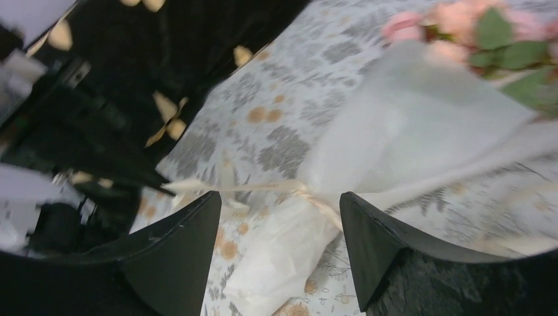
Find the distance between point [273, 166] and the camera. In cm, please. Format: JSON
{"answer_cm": 48.0}
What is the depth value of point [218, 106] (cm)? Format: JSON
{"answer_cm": 61.6}
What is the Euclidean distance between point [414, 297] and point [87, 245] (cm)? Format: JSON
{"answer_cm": 60.9}
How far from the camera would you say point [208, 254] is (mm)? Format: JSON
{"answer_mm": 126}
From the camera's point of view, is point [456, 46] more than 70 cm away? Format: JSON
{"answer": false}
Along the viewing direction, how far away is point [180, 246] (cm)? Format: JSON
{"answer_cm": 9.3}
